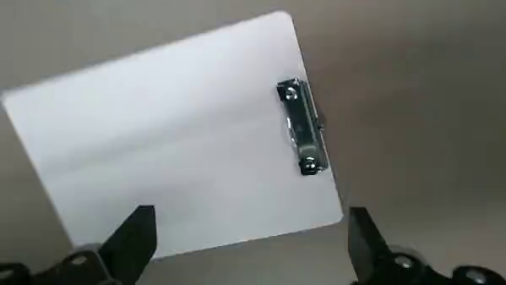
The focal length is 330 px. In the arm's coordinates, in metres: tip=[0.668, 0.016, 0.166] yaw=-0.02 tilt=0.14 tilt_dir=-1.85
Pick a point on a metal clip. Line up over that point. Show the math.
Metal clip: pixel (301, 126)
Spot straight below the gripper: (272, 113)
Gap right in the picture ≈ 0.028 m
Gap up in the picture ≈ -0.009 m
Picture right, in the arm's axes = (cos(yaw), sin(yaw)) = (cos(-0.02), sin(-0.02)) = (1.000, -0.020)
Picture up, in the arm's axes = (-sin(yaw), cos(yaw)) = (0.020, 1.000)
Move = gap right · picture right + gap up · picture up = 0.028 · (1.000, -0.020) + (-0.009) · (0.020, 1.000) = (0.028, -0.010) m
New position = tip + move = (0.668, 0.016) + (0.028, -0.010) = (0.696, 0.006) m
Length of the move = √(0.028² + (-0.010)²) = 0.030 m
Lined up before moving (within 0.02 m)? 0.030 ≥ 0.02, so no
